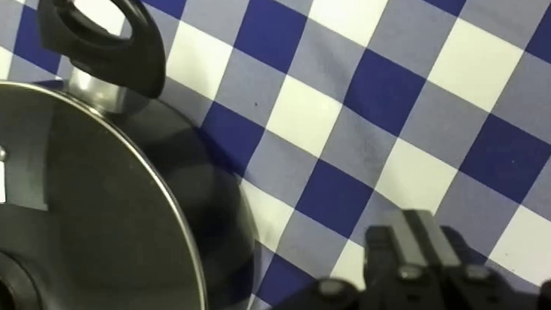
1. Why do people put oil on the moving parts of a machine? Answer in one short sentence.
Oil reduces friction so the parts move smoothly and wear out more slowly.
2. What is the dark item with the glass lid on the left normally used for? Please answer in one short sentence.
It is normally used for cooking food on a stove.
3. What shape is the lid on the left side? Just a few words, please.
Round, like a circle
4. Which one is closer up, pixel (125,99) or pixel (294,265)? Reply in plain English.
In the depth comparison of pixel (125,99) and pixel (294,265), the closer one is pixel (125,99).
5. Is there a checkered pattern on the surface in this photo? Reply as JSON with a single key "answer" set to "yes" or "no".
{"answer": "yes"}
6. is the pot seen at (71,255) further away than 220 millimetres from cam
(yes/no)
Yes
